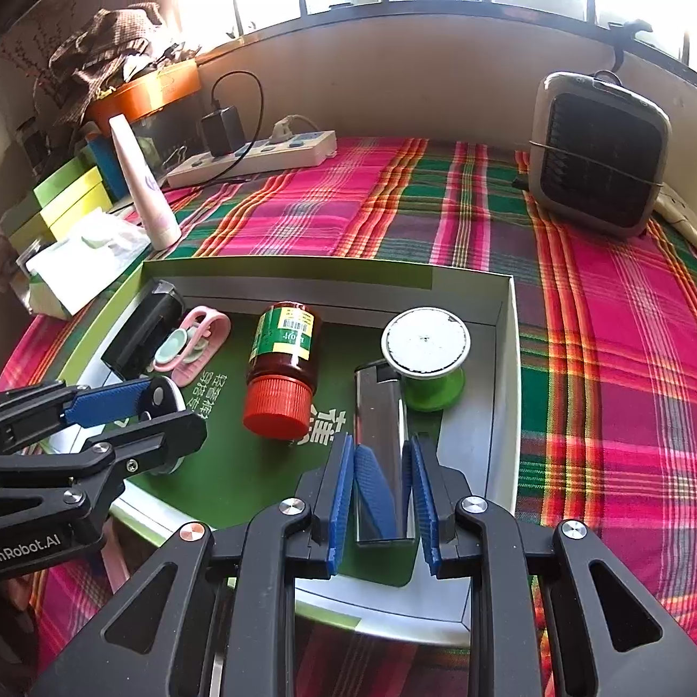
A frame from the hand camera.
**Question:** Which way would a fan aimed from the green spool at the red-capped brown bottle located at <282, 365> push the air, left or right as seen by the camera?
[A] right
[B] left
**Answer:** B

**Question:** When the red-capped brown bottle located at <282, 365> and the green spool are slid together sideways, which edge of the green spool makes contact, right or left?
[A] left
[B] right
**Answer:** A

